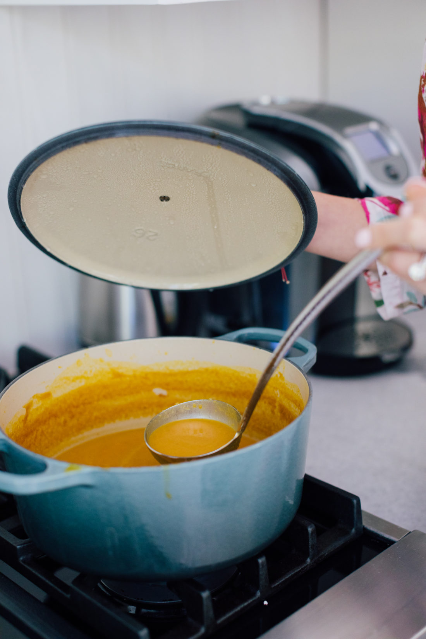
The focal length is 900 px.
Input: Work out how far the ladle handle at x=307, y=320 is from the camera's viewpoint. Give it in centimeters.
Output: Roughly 67.0 centimeters from the viewpoint.
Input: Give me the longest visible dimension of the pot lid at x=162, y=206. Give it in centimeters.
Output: About 26.3 centimeters.
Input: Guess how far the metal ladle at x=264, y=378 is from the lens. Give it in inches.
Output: 28.2 inches, roughly.
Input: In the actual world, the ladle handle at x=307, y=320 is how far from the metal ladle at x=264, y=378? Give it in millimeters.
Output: Close to 72 millimeters.
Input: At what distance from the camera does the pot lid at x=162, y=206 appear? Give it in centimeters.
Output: I'd estimate 78.4 centimeters.
